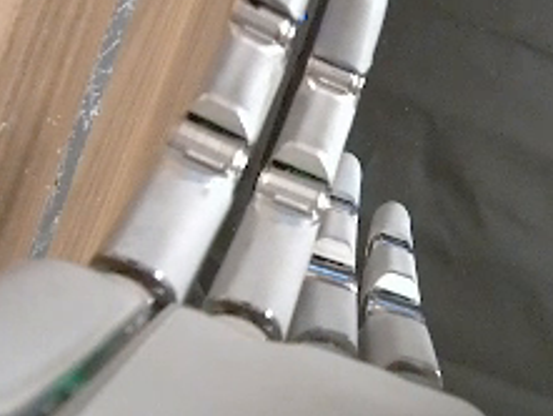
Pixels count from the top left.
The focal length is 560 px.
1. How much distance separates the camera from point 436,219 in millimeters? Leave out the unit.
505
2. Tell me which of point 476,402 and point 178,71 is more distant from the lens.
point 476,402
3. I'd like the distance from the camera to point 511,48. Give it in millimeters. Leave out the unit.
491
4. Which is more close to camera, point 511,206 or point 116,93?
point 116,93
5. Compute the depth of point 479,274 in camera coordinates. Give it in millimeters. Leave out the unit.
500
